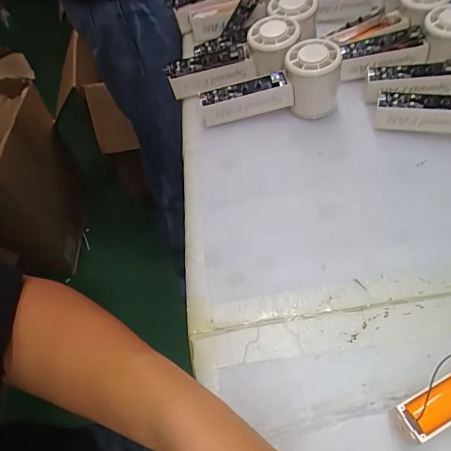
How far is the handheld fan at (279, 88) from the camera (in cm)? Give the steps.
Edge pixels: (199, 98), (338, 86)
Real size ≈ 15.1 cm
Apparent size = √((338 − 199)² + (98 − 86)²) = 140 px
Focal length ≈ 390 px
Depth = focal length × real size ÷ apparent size = 390 × 15.1 ÷ 140 = 42.1 cm
